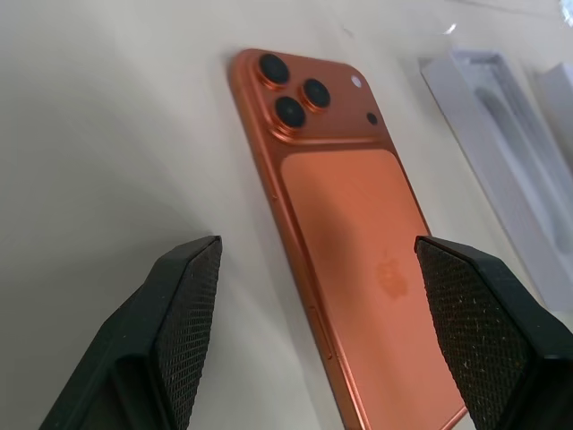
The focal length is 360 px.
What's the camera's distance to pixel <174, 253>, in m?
0.081 m
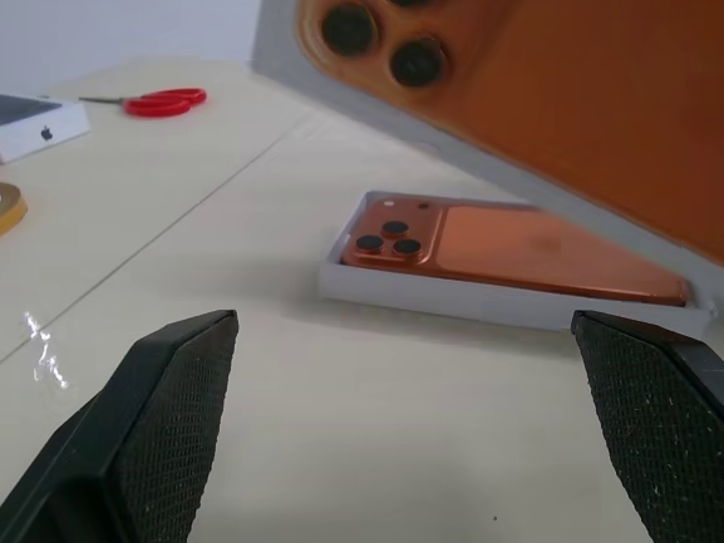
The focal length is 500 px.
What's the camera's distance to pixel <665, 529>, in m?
0.070 m
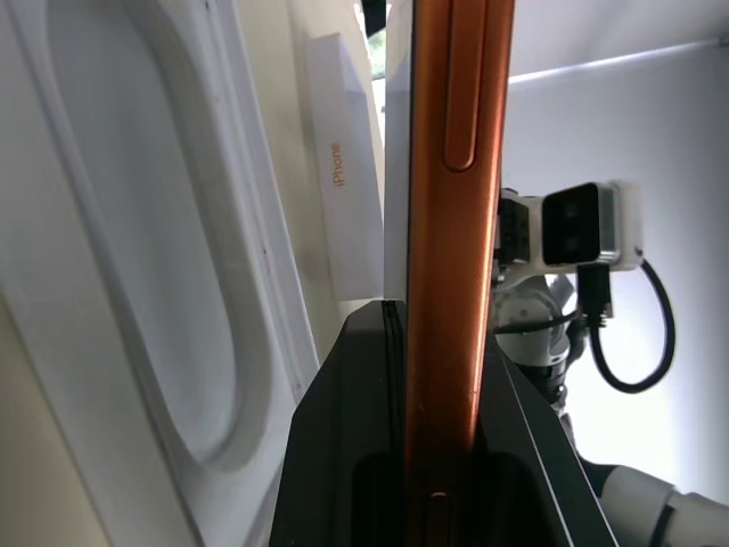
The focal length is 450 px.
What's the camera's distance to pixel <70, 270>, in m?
0.099 m
